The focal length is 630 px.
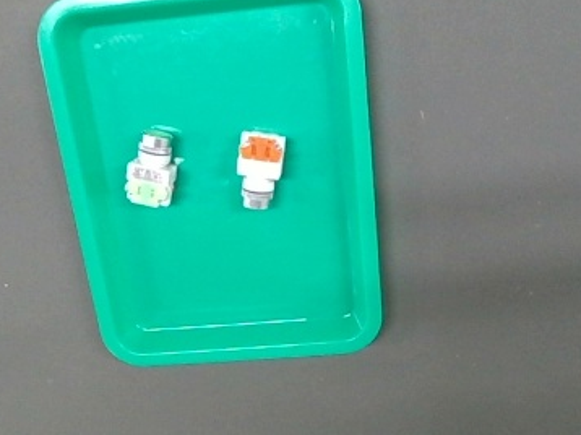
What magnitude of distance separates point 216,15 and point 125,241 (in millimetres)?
219

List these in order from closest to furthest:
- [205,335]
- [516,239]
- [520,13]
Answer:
1. [520,13]
2. [516,239]
3. [205,335]

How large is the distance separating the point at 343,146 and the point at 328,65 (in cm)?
6.9

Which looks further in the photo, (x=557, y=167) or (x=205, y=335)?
(x=205, y=335)

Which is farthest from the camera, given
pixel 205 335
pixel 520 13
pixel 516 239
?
pixel 205 335

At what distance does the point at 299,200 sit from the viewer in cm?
57.0

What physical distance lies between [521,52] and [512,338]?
0.262m

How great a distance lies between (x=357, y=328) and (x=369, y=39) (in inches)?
10.08

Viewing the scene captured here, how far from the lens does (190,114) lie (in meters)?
0.557

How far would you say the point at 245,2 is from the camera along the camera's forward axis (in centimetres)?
52.2

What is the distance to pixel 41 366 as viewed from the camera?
639 millimetres

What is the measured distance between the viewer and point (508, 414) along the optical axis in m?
0.613

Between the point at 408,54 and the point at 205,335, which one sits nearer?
the point at 408,54

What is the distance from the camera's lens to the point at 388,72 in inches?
21.07

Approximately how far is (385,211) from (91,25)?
0.298 metres

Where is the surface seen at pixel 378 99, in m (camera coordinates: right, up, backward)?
(0.076, 0.100, -0.542)

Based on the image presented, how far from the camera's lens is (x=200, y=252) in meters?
0.591

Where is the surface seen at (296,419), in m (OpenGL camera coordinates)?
(0.006, -0.206, -0.633)

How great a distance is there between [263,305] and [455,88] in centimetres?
26.3

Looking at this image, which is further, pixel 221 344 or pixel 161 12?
pixel 221 344

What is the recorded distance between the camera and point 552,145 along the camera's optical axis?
540 mm

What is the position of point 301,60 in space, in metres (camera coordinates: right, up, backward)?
(0.009, 0.132, -0.538)

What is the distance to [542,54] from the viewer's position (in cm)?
52.1
